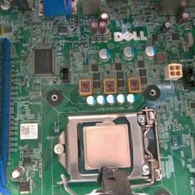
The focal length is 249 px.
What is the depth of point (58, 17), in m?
0.203
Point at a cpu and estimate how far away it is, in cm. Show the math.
Location: (108, 146)
Endpoints: (84, 147), (129, 144)
Size in the image = sqrt((129 - 84)^2 + (147 - 144)^2) = 45 px
Physical size: about 3.2 cm
Distance = focal length * physical size / size in the image = 249 * 3.2 / 45 = 17.7 cm
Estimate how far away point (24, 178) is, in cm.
17.7
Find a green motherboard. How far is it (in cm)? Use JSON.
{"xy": [83, 57], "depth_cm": 19.6}
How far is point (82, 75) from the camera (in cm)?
19.3
